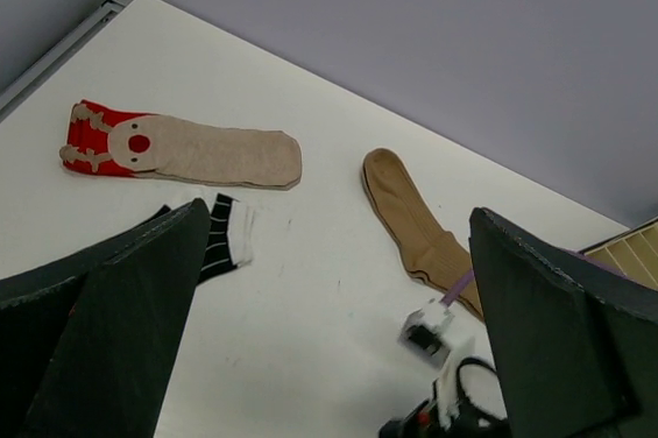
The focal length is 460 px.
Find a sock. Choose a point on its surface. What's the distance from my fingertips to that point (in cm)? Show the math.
Where the fingertips would meet: pixel (337, 215), depth ≈ 14.9 cm
Sock: pixel (433, 258), depth ≈ 55.9 cm
Ahead = object depth - fingertip depth = 55.9 - 14.9 = 41.0 cm
Right of the fingertips ≈ 10.1 cm
Down from the fingertips ≈ 10.1 cm
Total distance = √(ahead² + right² + down²) = √(41.0² + 10.1² + 10.1²) = 43.4 cm
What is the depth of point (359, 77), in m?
0.68
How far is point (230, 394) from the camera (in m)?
0.38
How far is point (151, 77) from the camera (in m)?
0.55
